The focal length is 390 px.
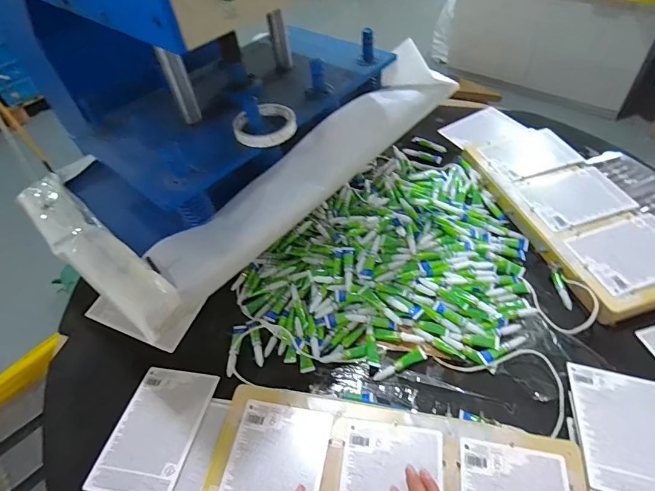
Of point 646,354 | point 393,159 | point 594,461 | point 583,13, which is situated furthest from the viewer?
point 583,13

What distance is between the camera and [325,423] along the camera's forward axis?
49.7 centimetres

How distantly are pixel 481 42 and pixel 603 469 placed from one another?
247.4 centimetres

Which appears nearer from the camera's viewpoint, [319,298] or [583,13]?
[319,298]

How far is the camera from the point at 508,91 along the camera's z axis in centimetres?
241.3

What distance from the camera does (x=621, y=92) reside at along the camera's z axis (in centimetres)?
204.4

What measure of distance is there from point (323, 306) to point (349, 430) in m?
0.19

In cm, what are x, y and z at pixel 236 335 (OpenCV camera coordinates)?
(-14.2, 13.9, 61.2)

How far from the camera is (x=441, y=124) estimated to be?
3.079 feet

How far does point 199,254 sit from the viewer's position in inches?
20.38

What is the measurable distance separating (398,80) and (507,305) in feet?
1.45

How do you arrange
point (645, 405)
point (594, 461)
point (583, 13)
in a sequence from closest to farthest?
point (594, 461)
point (645, 405)
point (583, 13)

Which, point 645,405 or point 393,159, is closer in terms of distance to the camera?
point 645,405

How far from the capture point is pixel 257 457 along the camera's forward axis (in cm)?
47.8

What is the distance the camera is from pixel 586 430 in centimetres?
48.4

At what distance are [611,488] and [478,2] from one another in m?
2.48

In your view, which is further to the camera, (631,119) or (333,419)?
(631,119)

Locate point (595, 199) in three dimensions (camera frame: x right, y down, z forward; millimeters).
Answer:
(470, -80, 692)

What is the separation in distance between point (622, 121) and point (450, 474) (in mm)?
2432

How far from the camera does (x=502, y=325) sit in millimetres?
592

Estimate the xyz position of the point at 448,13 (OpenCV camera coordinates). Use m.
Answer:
(0.761, -1.463, 2.490)

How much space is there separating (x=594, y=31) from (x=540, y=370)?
214.4 cm

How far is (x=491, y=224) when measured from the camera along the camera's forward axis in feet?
2.34
